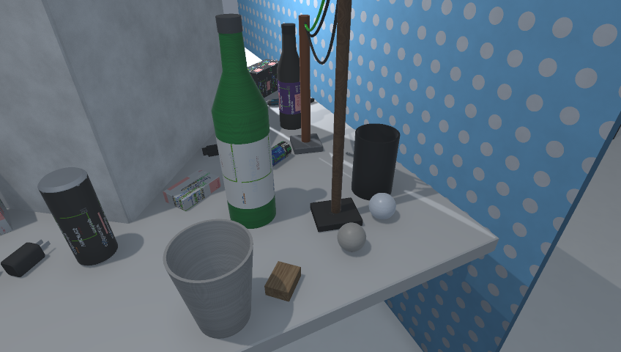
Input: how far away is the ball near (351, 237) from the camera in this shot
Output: 47.7 cm
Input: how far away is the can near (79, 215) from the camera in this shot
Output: 43.5 cm
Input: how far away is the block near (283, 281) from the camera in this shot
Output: 43.7 cm
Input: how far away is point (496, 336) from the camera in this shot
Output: 77.8 cm
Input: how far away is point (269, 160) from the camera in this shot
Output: 50.7 cm
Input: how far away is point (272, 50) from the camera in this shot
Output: 162.9 cm
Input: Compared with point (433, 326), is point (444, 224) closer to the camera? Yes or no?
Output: Yes
